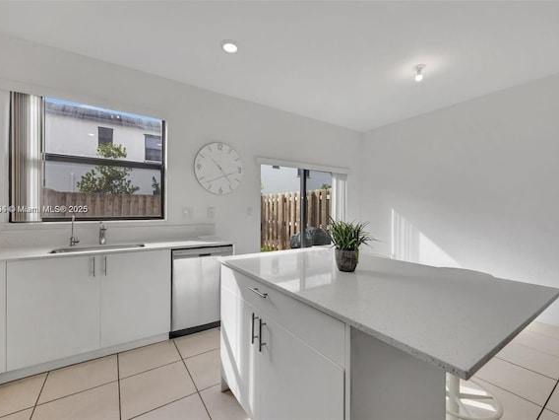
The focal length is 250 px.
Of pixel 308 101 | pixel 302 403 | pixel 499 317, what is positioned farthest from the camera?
pixel 308 101

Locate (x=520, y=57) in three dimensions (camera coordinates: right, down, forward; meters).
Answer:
(2.28, -1.45, 2.43)

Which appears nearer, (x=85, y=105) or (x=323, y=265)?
(x=323, y=265)

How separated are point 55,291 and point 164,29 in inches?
85.9

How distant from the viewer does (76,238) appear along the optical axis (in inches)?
90.4

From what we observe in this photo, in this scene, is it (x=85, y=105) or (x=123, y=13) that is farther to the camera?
(x=85, y=105)

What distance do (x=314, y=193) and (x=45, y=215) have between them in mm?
3331

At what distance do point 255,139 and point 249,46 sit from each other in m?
1.24

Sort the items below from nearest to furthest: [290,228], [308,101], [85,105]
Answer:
[85,105]
[308,101]
[290,228]

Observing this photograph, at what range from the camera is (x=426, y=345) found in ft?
2.14

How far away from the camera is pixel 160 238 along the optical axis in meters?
2.71

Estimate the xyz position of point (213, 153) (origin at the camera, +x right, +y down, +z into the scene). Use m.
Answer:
(-0.80, -0.68, 3.03)

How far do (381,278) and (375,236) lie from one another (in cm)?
338

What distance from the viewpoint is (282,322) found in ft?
3.60

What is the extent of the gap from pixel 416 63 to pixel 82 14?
2.91 m

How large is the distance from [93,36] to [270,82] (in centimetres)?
165

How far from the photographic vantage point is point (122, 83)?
2.53 m

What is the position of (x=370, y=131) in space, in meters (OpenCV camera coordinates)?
(1.62, -1.40, 4.54)

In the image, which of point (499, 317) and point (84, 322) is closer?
point (499, 317)

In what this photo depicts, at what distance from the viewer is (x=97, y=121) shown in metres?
2.53

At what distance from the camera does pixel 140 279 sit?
2.16 meters

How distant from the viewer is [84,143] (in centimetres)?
246

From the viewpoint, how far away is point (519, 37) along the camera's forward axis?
7.08 feet
